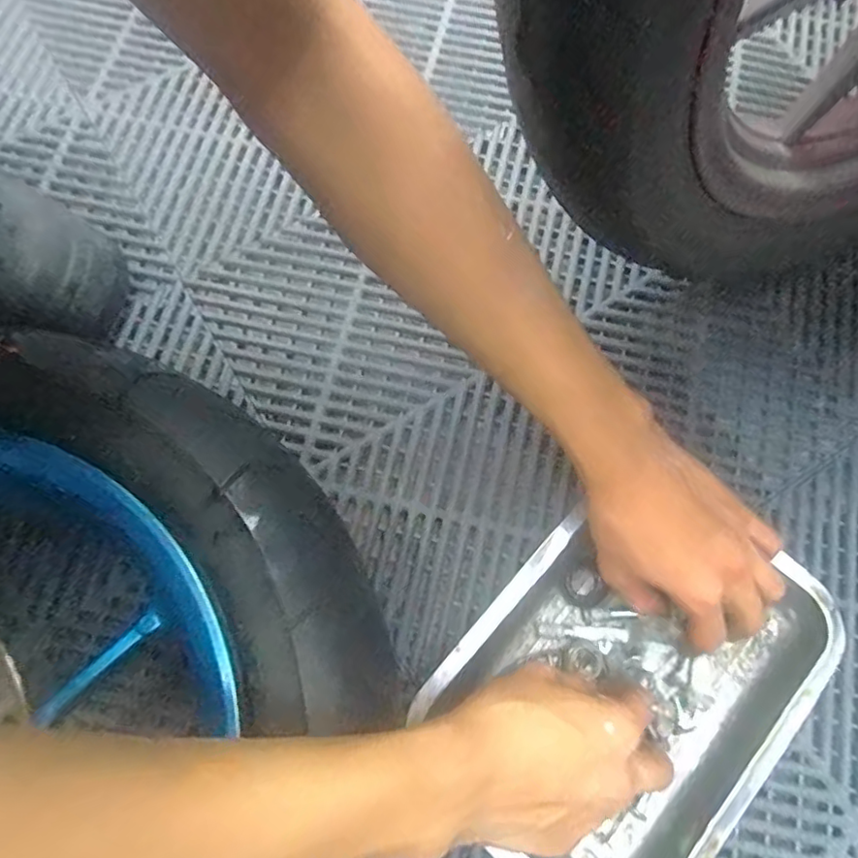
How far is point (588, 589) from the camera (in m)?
0.41
